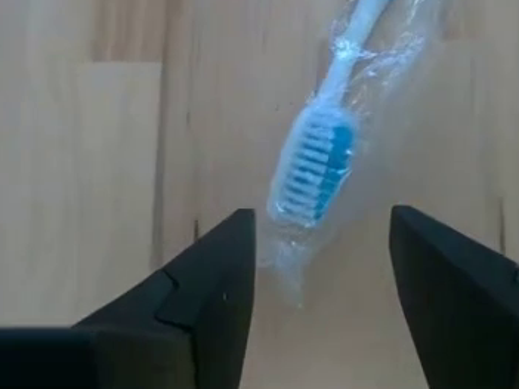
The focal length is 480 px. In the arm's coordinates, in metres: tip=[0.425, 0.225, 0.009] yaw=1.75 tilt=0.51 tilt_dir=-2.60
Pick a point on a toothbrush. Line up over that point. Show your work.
Toothbrush: pixel (312, 170)
Spot straight below the gripper: (334, 216)
Offset right in the picture: about -0.004 m
Offset up in the picture: about 0.012 m
Picture right, in the arm's axes = (cos(yaw), sin(yaw)) = (cos(1.75), sin(1.75)) = (-0.178, 0.984)
Picture up, in the arm's axes = (-sin(yaw), cos(yaw)) = (-0.984, -0.178)
Move = offset right * picture right + offset up * picture up = -0.004 * (-0.178, 0.984) + 0.012 * (-0.984, -0.178) = (-0.011, -0.006) m
New position = tip + move = (0.425, 0.225) + (-0.011, -0.006) = (0.414, 0.219) m
Length of the move = sqrt((-0.011)^2 + (-0.006)^2) = 0.013 m
Already lined up (within 0.02 m)? 0.013 < 0.02, so yes
